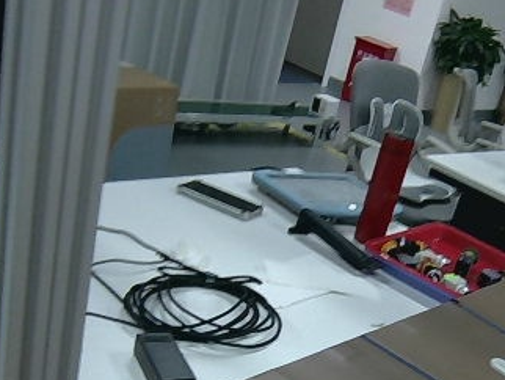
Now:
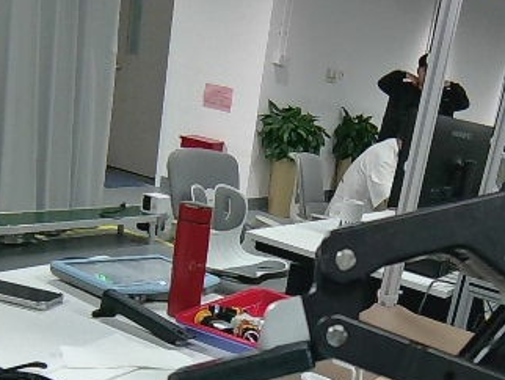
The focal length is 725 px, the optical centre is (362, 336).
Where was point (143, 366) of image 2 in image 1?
[334, 290]
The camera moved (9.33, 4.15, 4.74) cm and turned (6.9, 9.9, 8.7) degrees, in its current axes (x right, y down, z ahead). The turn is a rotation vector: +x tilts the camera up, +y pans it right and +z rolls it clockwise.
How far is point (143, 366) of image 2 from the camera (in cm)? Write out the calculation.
In image 1: (334, 290)
Lens distortion: small
Without the rotation = (334, 290) rotated by (-6.9, -9.9, -8.7) degrees = (207, 392)
Parallax in x = 207 - 143 = 64 px
Pixels from centre = 207 - 362 = -155 px
Depth = (focal length * move right - pixels from centre * move ahead) / parallax = (725 * 9.33 - (-155) * 4.74) / 64 = (6764.25 - (-734.7)) / 64 = 7498.95 / 64 = 117.2 cm
